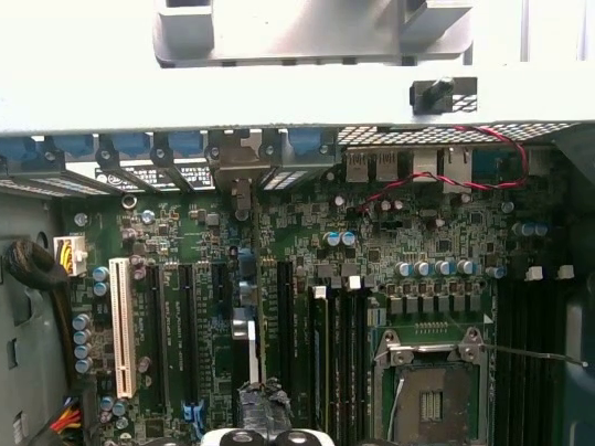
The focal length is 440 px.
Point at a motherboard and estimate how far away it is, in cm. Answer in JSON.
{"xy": [348, 300], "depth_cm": 27.6}
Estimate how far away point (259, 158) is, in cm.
16.3
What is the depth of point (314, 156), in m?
0.163
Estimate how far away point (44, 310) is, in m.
0.255
